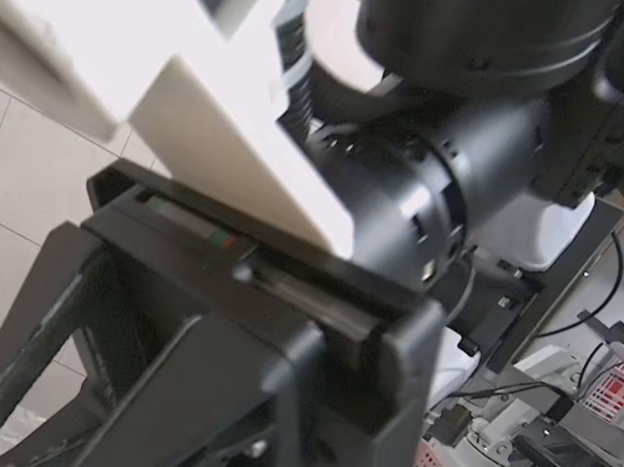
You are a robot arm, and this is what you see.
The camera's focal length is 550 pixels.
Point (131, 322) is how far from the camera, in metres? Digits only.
0.139
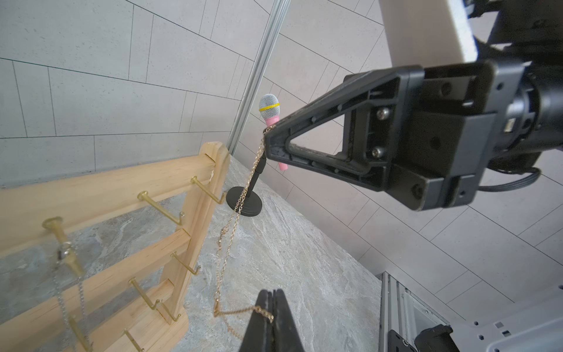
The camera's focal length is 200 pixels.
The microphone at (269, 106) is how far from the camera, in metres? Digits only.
0.448
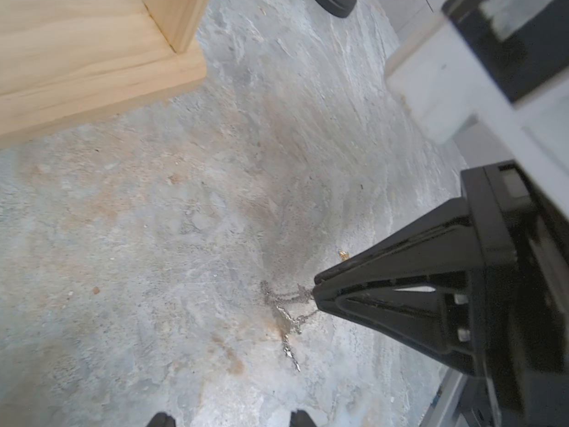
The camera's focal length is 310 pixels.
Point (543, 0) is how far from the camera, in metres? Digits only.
0.093
